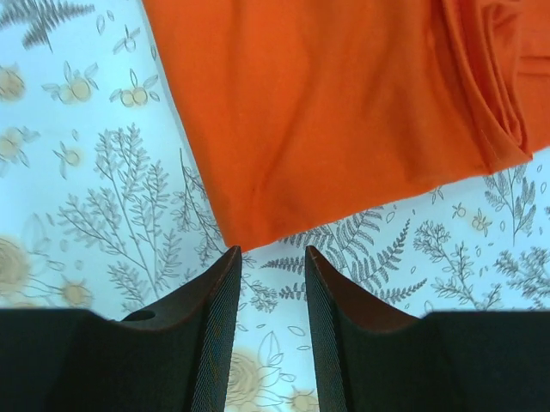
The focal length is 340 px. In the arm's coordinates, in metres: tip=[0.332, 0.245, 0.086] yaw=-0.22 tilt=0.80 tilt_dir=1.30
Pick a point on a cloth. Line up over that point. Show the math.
Cloth: pixel (382, 102)
Spot straight below the gripper: (269, 233)
Gap right in the image: about 0.067 m
Gap up in the image: about 0.079 m
Image right, in the arm's axes = (cos(yaw), sin(yaw)) = (cos(-0.22), sin(-0.22)) = (0.976, -0.218)
Image up, in the arm's axes = (-sin(yaw), cos(yaw)) = (0.218, 0.976)
Move = gap right * image right + gap up * image up = 0.067 * (0.976, -0.218) + 0.079 * (0.218, 0.976) = (0.083, 0.062) m
New position = tip + move = (0.332, 0.245) + (0.083, 0.062) = (0.415, 0.307) m
Length of the move = sqrt(0.083^2 + 0.062^2) = 0.104 m
Lined up before moving (within 0.02 m)? 0.104 >= 0.02, so no
